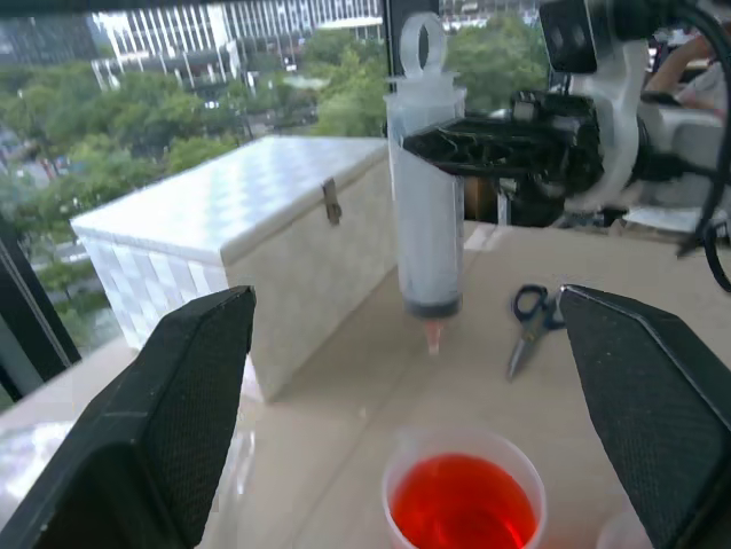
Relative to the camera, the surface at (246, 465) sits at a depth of 38.2 cm.
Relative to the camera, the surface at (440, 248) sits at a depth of 30.9 cm.
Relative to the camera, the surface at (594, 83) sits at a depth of 25.0 cm.
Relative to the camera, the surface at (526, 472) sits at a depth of 27.7 cm.
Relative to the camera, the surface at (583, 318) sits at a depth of 9.2 cm.
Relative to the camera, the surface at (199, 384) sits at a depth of 7.0 cm.
